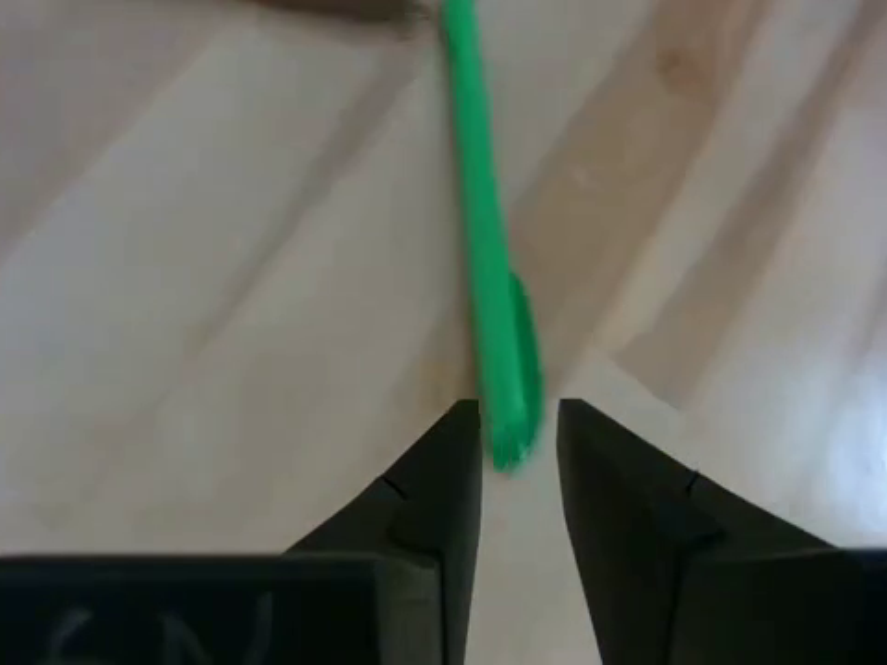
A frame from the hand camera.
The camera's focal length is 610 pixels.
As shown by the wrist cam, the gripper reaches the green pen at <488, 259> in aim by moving up.
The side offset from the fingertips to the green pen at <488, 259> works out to 7 mm left.
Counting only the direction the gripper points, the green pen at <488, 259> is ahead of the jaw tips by 70 mm.
